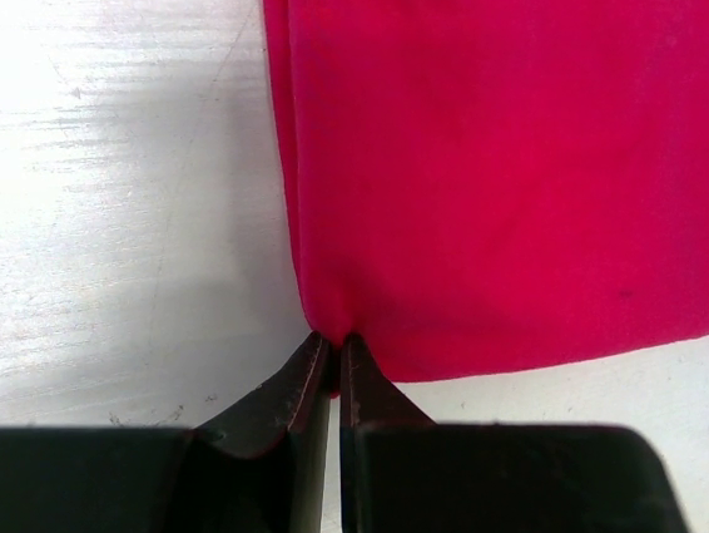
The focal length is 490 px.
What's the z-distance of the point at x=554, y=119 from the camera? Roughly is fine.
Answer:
0.15 m
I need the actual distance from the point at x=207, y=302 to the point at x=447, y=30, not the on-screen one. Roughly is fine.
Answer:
0.10 m
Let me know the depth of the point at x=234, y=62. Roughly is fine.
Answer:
0.12 m
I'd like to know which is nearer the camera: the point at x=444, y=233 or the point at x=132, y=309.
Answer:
the point at x=132, y=309
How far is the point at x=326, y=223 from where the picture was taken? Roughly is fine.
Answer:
0.14 m
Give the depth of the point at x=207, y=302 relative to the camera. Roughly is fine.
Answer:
0.14 m
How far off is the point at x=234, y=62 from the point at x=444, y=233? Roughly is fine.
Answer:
0.08 m
